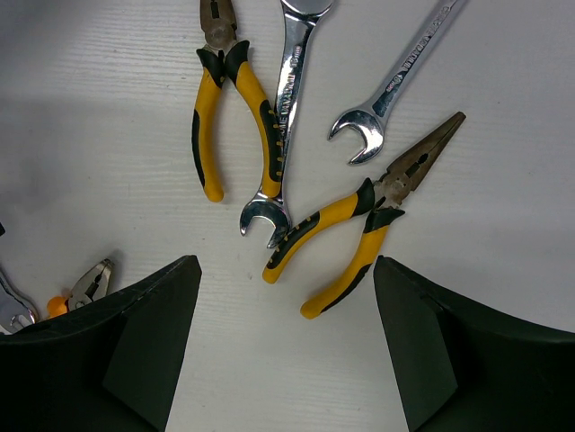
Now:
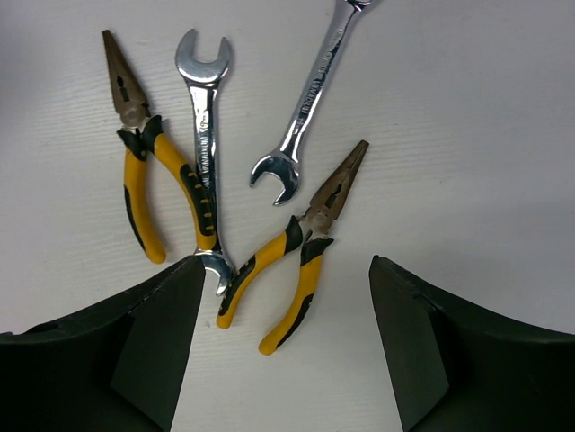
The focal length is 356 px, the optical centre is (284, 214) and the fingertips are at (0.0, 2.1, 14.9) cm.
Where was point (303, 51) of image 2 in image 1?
[418, 1]
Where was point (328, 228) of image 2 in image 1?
[403, 198]
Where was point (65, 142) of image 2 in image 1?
[135, 52]
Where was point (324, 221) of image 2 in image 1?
[401, 190]
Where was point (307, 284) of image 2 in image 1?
[367, 254]
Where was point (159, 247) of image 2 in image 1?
[218, 185]
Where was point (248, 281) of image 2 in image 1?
[307, 237]
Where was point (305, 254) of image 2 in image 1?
[372, 221]
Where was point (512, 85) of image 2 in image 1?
out of view
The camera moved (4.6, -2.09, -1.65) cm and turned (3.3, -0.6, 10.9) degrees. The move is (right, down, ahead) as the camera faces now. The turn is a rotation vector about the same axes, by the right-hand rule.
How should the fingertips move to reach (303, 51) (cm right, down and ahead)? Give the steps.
Same point in image 1: (418, 1)
Lens distortion: small
Without the rotation = (418, 1) rotated by (-3.3, 0.6, -10.9) degrees = (378, 6)
Parallax in x = 378 − 303 = 75 px
Pixels from centre = 378 − 284 = 94 px
Depth = (focal length × move right − pixels from centre × move ahead) ÷ parallax = (356 × 4.6 − 94 × (-1.65)) ÷ 75 = (1637.6 − (-155.1)) ÷ 75 = 1792.7 ÷ 75 = 23.9 cm
Right of the camera = (x − centre x) × depth ÷ focal length = (303 − 284) × 23.9 ÷ 356 = 1.3 cm
Down from the camera = (y − centre y) × depth ÷ focal length = (51 − 214) × 23.9 ÷ 356 = -10.9 cm
From the fingertips = (right, down, depth) − fingertips = (1.3, -10.9, 23.9) − (0.0, 2.1, 14.9) = (1.3, -13.0, 9.0) cm
Between the fingers? no
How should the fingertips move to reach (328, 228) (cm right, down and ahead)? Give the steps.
Same point in image 1: (403, 198)
Lens distortion: small
Without the rotation = (403, 198) rotated by (-3.3, 0.6, -10.9) degrees = (404, 196)
Parallax in x = 404 − 328 = 76 px
Pixels from centre = 404 − 284 = 120 px
Depth = (focal length × move right − pixels from centre × move ahead) ÷ parallax = (356 × 4.6 − 120 × (-1.65)) ÷ 76 = (1637.6 − (-198)) ÷ 76 = 1835.6 ÷ 76 = 24.2 cm
Right of the camera = (x − centre x) × depth ÷ focal length = (328 − 284) × 24.2 ÷ 356 = 3.0 cm
Down from the camera = (y − centre y) × depth ÷ focal length = (228 − 214) × 24.2 ÷ 356 = 1.0 cm
From the fingertips = (right, down, depth) − fingertips = (3.0, 1.0, 24.2) − (0.0, 2.1, 14.9) = (3.0, -1.1, 9.3) cm
Between the fingers? no
